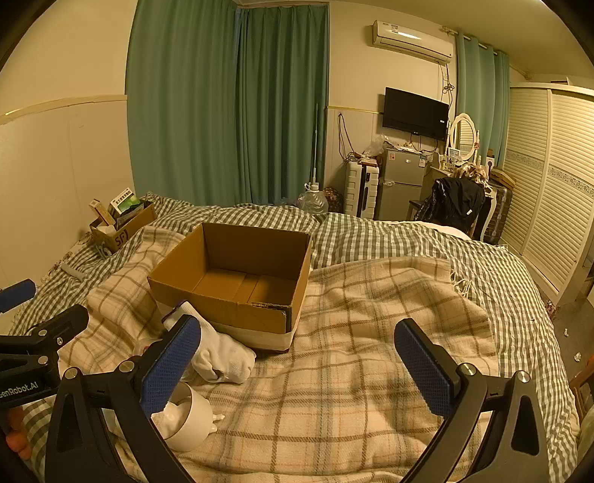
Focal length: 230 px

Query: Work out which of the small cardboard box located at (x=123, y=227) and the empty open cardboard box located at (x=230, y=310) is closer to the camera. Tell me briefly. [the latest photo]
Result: Should be the empty open cardboard box.
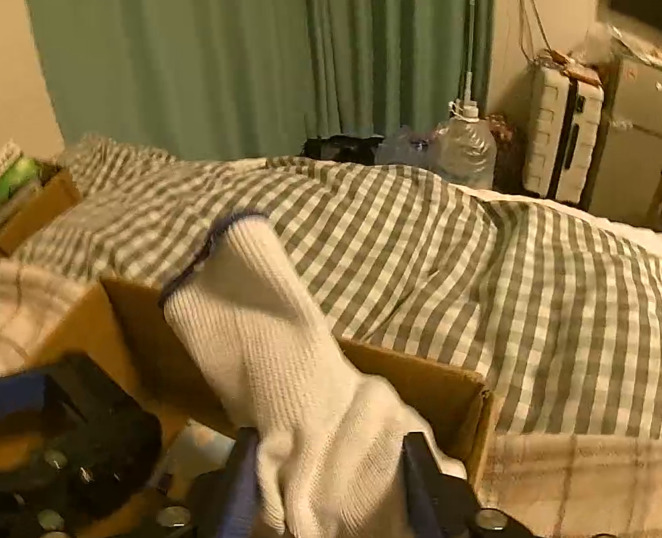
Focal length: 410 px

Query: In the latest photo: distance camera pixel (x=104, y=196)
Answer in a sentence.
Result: I'd say 39.4 cm.
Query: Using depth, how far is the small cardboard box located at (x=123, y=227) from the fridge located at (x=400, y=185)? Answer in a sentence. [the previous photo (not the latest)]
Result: The distance is about 204.8 cm.
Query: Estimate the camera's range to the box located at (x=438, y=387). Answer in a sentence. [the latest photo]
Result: Its depth is about 16.0 cm.
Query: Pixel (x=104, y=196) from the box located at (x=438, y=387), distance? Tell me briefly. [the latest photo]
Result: approx 39.7 cm
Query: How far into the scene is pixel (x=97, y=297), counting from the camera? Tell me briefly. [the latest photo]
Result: 21.0 cm or so.
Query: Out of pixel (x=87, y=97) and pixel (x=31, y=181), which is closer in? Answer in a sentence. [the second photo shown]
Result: That's pixel (x=31, y=181).
